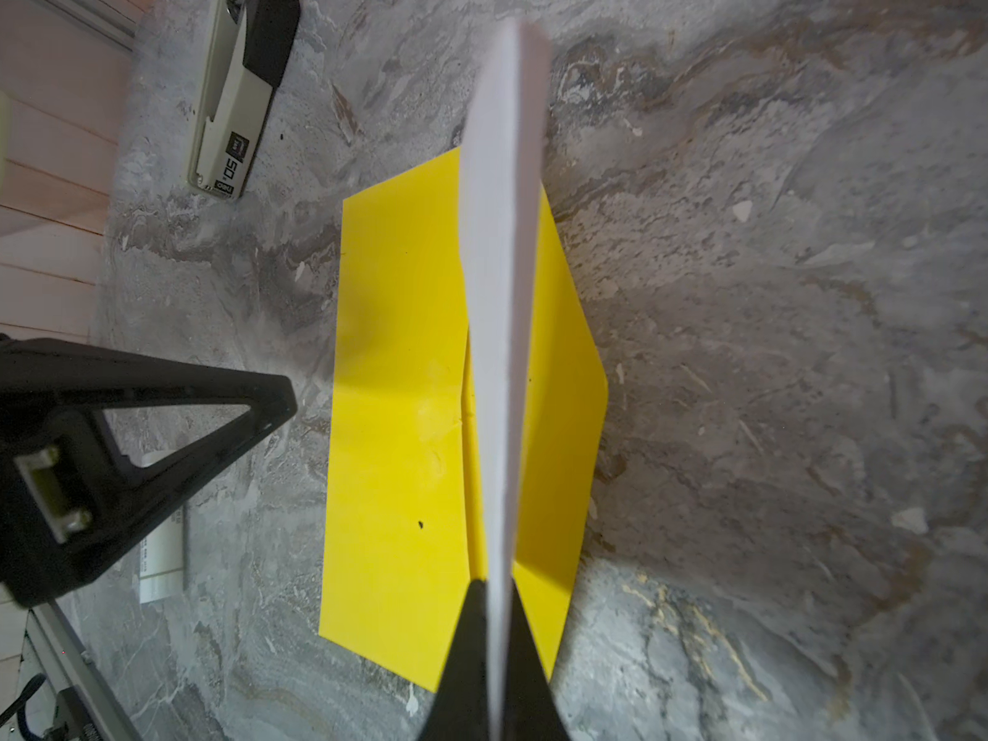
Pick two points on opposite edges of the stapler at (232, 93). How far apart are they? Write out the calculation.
Physical size ~ 5.4 cm
Opposite edges: (200, 88), (271, 101)
Size in pixels = sqrt((271 - 200)**2 + (101 - 88)**2) = 72 px
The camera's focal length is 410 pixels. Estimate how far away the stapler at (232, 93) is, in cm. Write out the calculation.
Depth = focal length * physical size / size in pixels = 410 * 5.4 / 72 = 30.8 cm
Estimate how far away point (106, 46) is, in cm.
58.7
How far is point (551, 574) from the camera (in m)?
0.14
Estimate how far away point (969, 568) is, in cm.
9.3
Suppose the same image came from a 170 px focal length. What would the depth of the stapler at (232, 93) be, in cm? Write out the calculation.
Depth = focal length * physical size / size in pixels = 170 * 5.4 / 72 = 12.8 cm
